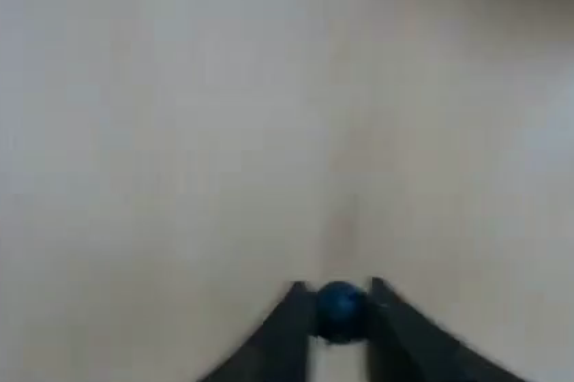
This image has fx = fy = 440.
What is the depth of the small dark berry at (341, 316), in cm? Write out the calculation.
Actual size ≈ 1.4 cm
Edges: (341, 281), (341, 343)
Size in pixels = 343 - 281 = 62 px
Depth = focal length × actual size / size in pixels = 440 × 1.4 / 62 = 9.9 cm
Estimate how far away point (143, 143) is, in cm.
12.8
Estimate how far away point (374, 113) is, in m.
0.135
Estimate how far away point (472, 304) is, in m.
0.140
